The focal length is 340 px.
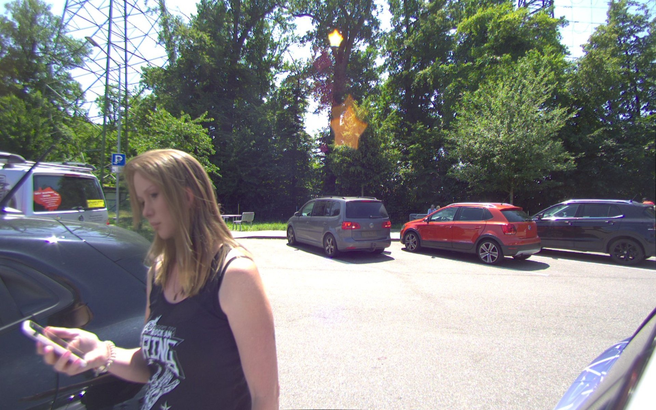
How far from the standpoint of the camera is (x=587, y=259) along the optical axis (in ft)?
29.0

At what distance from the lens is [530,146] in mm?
15737

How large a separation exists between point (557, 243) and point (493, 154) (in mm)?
9582

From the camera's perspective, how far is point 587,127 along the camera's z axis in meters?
20.5

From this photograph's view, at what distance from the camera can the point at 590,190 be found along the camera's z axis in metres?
20.3

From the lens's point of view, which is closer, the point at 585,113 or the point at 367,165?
the point at 367,165

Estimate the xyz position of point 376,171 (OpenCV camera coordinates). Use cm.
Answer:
(304, -164, 1939)

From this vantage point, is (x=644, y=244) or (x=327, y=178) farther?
(x=327, y=178)

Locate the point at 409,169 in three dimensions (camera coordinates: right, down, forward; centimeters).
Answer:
(625, -217, 2454)

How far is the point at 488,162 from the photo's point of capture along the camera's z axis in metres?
18.0

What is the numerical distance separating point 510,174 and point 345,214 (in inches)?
523

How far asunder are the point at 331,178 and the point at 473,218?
749 inches

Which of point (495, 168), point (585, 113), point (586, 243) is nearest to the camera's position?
point (586, 243)

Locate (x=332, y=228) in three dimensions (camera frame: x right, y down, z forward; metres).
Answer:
(0.23, 0.72, 9.16)

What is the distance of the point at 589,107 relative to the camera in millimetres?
20889

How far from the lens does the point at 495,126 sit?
17528 mm

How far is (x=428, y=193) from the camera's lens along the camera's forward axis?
25716mm

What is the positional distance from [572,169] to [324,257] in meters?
17.9

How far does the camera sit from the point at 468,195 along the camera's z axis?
23356mm

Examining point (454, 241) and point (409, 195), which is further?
point (409, 195)

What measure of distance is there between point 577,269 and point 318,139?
68.8 ft

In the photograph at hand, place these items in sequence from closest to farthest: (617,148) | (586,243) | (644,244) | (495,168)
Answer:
(644,244) → (586,243) → (495,168) → (617,148)

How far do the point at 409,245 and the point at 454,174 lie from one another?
36.3 feet
